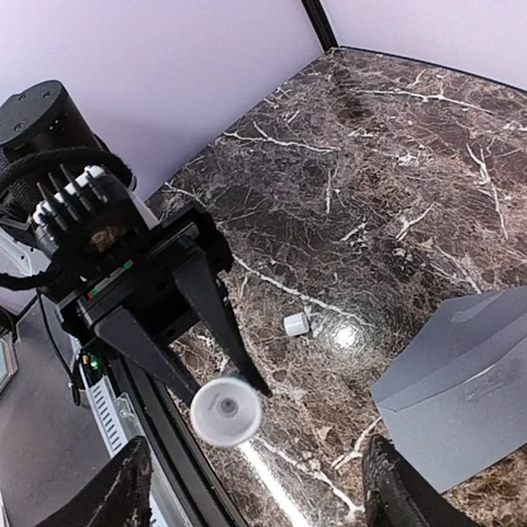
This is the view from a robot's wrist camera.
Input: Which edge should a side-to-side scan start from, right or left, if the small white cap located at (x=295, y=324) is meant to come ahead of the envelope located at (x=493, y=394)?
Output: left
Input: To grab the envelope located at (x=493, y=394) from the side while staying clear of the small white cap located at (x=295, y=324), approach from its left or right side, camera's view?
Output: right
